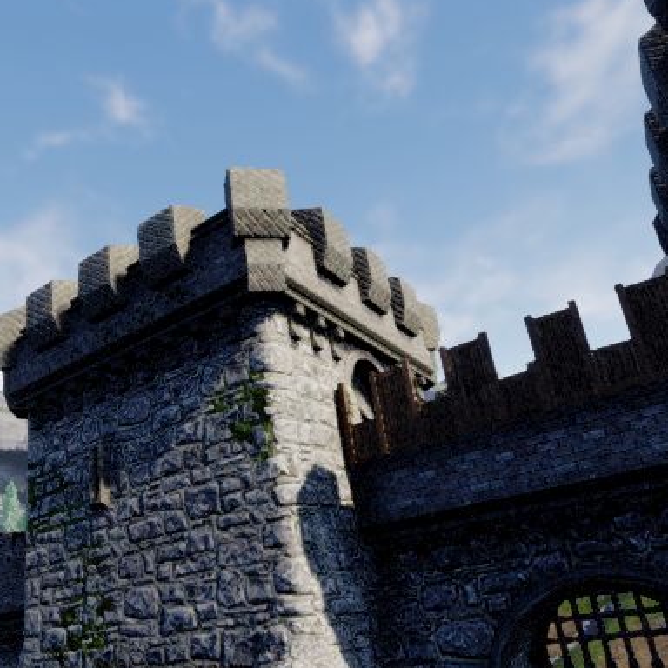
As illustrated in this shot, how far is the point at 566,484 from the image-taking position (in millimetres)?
11315

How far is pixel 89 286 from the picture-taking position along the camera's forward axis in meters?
15.8

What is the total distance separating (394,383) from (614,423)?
5062 mm

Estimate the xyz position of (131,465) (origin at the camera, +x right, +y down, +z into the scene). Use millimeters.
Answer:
(-5370, 3516, 14404)

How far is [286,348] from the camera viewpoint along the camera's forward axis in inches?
532

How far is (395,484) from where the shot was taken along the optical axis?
1335cm

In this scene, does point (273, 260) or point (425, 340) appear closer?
point (273, 260)

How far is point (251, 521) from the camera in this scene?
11.9 metres

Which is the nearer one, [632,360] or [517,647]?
[632,360]

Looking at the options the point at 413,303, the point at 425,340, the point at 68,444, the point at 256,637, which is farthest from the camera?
the point at 425,340

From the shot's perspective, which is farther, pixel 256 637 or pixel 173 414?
pixel 173 414

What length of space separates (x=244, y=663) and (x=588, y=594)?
343 inches

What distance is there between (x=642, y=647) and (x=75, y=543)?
29877 mm

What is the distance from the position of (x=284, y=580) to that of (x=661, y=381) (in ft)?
28.4

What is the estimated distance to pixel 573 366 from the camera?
38.9 feet

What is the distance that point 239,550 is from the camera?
11812 millimetres

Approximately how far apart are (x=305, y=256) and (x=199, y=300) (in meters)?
3.03

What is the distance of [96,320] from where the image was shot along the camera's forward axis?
52.3 feet

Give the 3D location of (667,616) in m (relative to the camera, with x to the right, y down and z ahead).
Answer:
(7.89, 6.70, 12.41)

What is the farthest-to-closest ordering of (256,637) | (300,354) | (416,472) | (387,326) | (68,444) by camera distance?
1. (387,326)
2. (68,444)
3. (300,354)
4. (416,472)
5. (256,637)

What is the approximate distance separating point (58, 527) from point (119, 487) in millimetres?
2699

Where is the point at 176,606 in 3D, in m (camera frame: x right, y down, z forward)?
(-3.68, 6.36, 12.26)

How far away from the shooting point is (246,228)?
44.5 ft
